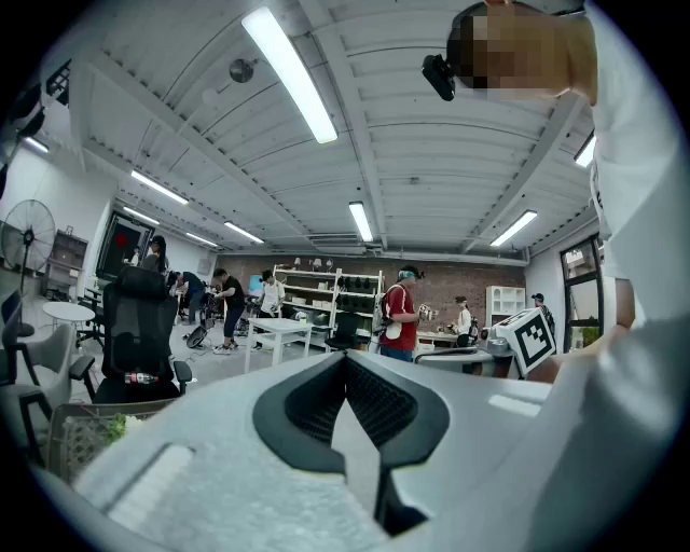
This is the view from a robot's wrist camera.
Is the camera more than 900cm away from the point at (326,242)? No.
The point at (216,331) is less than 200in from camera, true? Yes.
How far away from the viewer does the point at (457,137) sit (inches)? About 46.6in.
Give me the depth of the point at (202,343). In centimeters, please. About 224.8cm.
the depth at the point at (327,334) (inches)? About 137.4in.
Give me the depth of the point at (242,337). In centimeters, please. About 318.4cm.
